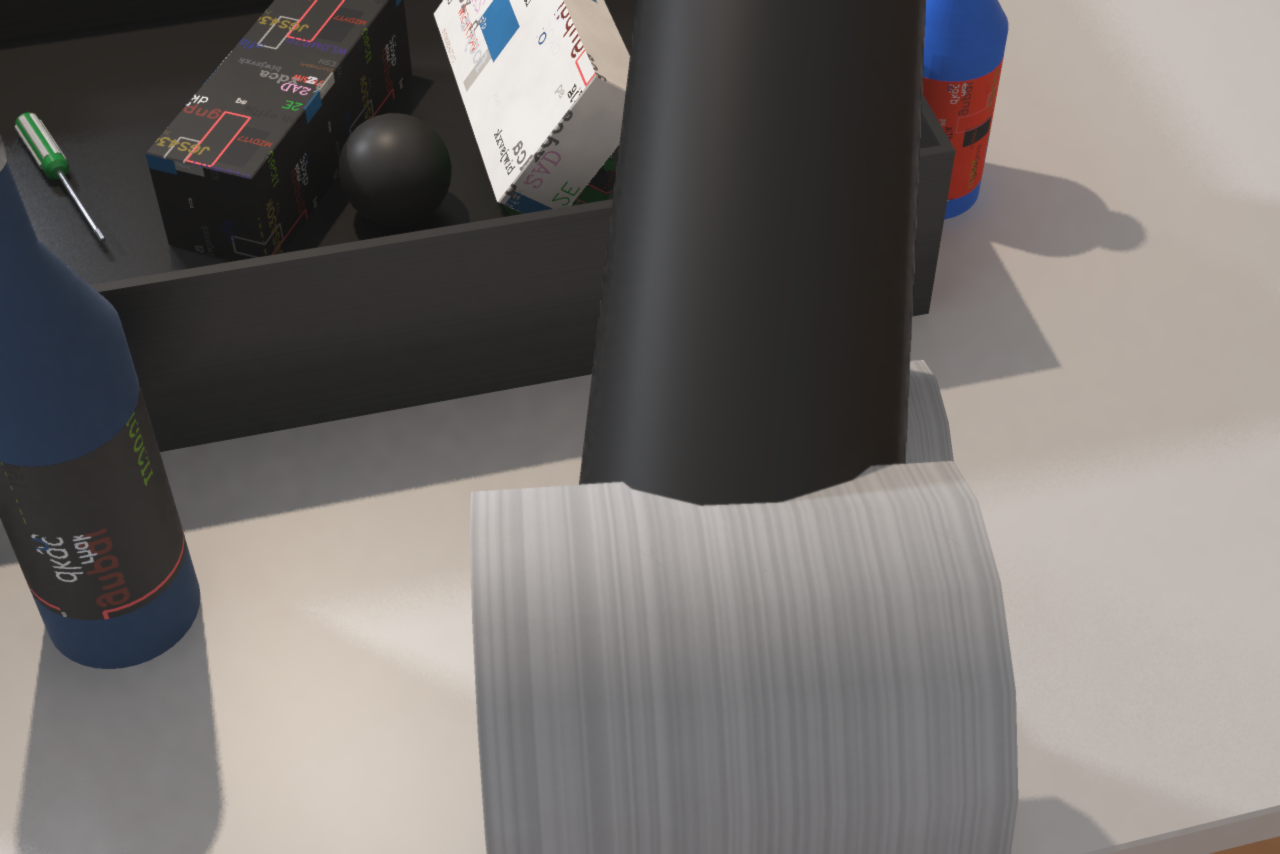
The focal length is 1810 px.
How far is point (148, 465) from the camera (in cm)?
81.2
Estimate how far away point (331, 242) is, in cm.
108.2
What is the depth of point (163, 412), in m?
0.95
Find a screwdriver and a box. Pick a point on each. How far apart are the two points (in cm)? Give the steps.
Screwdriver: pixel (50, 159), depth ≈ 111.0 cm
Box: pixel (276, 124), depth ≈ 104.4 cm
Offset across the image ≈ 15.2 cm
Depth offset = 111.0 − 104.4 = 6.6 cm
Total distance = √(offset across the image² + depth offset²) = √(15.2² + 6.6²) = 16.6 cm
